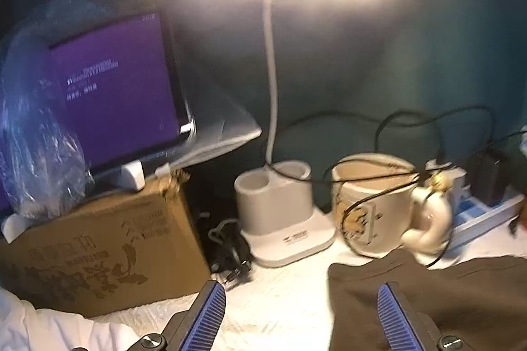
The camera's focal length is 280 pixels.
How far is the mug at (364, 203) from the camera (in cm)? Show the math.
Actual size: about 8.4 cm
Opposite edges: (332, 203), (411, 203)
Apparent size = 411 - 332 = 79 px
Distance = focal length * actual size / apparent size = 280 * 8.4 / 79 = 29.8 cm
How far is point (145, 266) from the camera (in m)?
0.222
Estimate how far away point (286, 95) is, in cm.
28.6
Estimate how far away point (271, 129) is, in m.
0.288
